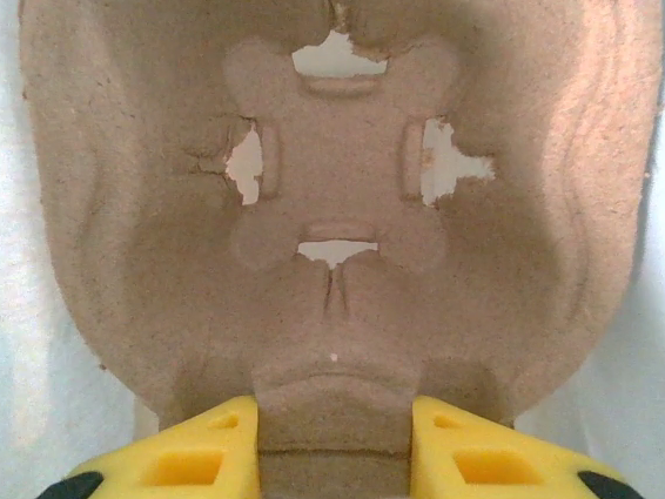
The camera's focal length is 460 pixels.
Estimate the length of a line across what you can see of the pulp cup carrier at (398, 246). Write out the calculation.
Physical span: about 10.4 cm
Endpoints: (49, 246), (635, 246)
Span in pixels = 635 - 49 = 586 px
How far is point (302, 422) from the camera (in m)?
0.083
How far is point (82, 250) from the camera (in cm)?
8.2
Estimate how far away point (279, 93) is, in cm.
9.8
